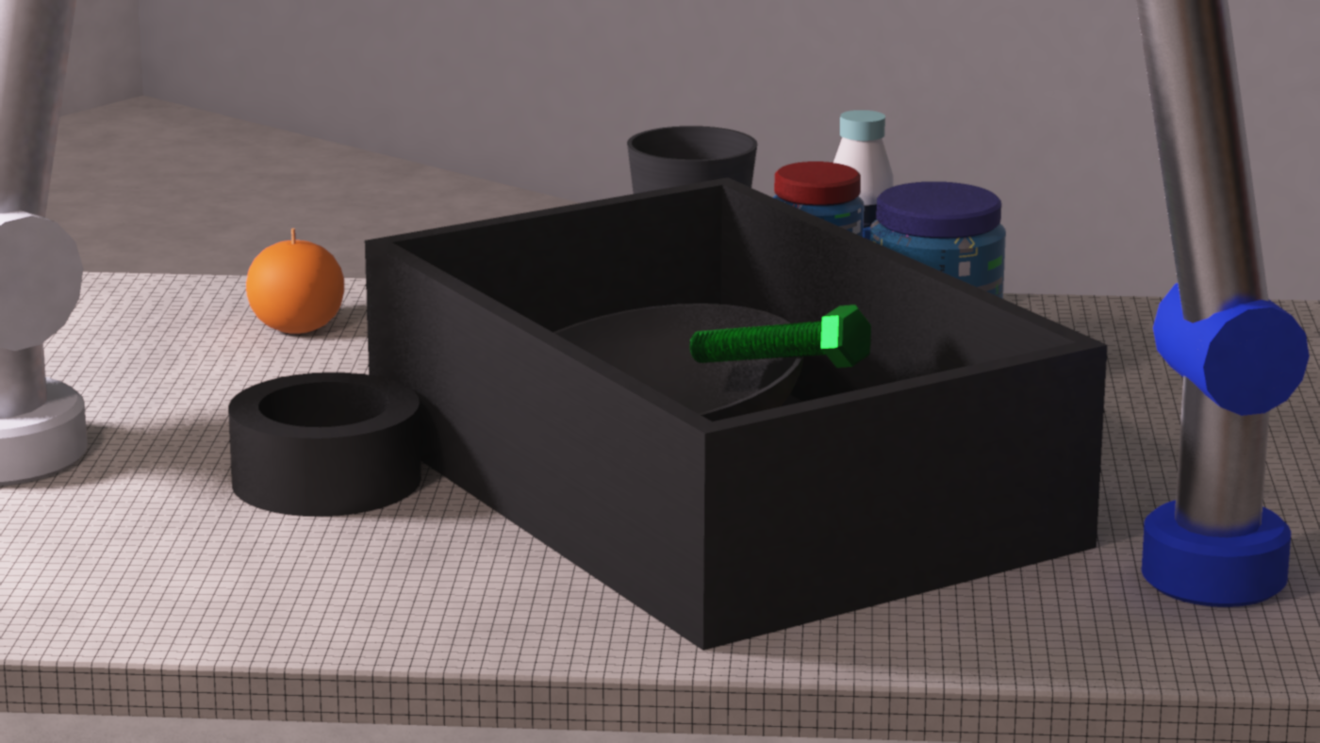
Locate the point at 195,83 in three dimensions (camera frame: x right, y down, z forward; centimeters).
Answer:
(-86.0, -53.3, 576.1)

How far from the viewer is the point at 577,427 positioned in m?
1.680

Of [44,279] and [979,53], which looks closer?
[44,279]

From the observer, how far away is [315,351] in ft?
6.695

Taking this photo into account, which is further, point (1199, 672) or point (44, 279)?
point (44, 279)

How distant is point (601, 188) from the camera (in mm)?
5173

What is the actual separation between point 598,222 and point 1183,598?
18.67 inches

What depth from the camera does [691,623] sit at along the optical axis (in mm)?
1611

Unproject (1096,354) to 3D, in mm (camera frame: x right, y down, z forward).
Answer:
(237, -9, 1692)

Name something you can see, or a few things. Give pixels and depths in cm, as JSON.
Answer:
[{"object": "bolt", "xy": [790, 340], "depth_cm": 180.7}]

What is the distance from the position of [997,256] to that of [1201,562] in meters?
0.302

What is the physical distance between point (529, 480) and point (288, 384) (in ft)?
0.611

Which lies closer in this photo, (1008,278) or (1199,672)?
(1199,672)

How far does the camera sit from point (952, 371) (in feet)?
5.425

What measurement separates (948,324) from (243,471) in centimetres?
41.4

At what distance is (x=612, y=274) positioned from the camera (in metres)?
1.957

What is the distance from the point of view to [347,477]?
1.769 meters

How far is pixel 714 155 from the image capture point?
2143 mm
